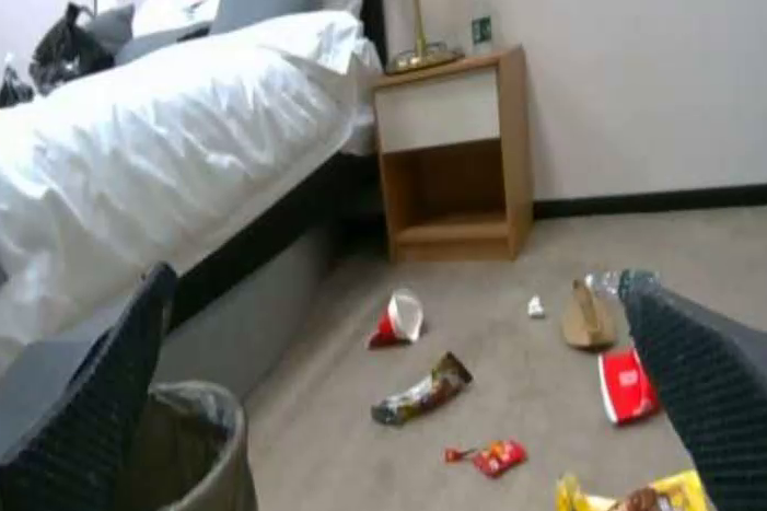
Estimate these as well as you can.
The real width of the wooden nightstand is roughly 1.5 feet.
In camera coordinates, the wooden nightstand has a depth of 4.8 feet.
